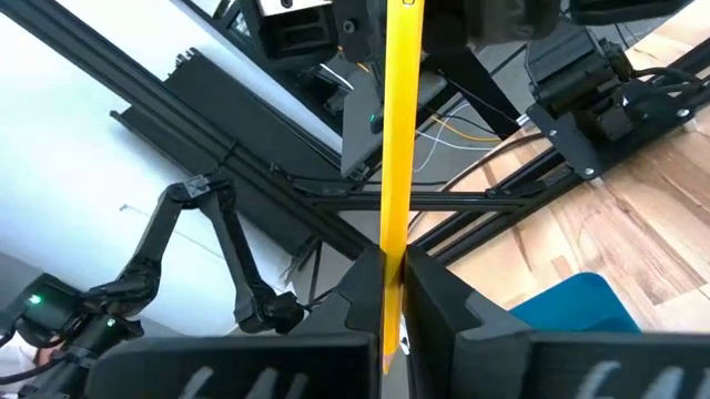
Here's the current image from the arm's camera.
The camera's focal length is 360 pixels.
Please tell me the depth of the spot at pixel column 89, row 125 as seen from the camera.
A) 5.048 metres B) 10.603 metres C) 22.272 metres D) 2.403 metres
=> D
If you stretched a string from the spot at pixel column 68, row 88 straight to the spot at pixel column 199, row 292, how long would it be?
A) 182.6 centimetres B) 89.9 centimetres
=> A
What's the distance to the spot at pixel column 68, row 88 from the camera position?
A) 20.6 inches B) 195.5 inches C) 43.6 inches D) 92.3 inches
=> D
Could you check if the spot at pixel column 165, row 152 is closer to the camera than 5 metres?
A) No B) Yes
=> B
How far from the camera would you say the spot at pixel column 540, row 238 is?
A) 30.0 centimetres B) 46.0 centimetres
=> B
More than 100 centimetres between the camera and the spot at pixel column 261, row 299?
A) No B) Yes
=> A
